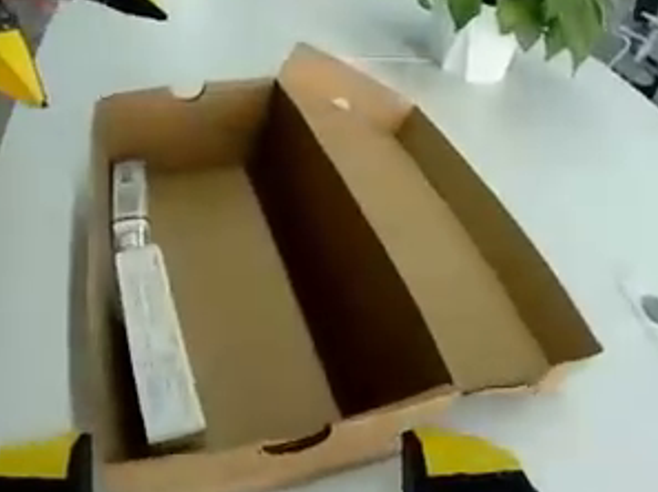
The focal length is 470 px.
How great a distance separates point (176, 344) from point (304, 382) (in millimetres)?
96

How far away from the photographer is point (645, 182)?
55.4 centimetres

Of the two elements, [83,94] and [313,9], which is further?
[313,9]

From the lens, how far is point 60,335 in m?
0.271

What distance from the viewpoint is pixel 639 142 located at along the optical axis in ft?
2.124

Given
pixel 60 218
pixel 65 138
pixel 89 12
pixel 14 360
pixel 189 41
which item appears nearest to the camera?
pixel 14 360

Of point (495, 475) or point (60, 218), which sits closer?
point (495, 475)

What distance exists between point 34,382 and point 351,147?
29.7 cm

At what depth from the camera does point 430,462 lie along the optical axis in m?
0.093

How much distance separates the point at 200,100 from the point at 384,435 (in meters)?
0.289

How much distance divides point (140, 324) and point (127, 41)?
57.4 cm

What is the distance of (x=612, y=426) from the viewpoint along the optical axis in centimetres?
28.8

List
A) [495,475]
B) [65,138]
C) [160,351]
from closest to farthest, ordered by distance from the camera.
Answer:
[495,475] < [160,351] < [65,138]

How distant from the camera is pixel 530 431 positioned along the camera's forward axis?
28.1cm

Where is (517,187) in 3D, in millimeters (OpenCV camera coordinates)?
(207, -61, 478)

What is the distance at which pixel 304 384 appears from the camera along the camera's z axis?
281 millimetres

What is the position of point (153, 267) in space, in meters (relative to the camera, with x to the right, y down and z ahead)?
(-0.097, 0.012, 0.246)

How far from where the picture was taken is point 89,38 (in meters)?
0.616

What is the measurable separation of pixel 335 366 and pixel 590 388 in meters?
0.206

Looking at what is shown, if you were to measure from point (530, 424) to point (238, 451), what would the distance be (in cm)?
21.8

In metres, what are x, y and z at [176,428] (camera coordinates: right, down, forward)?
(-0.064, 0.081, 0.186)

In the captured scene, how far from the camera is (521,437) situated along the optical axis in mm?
277

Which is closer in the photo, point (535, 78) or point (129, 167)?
point (129, 167)
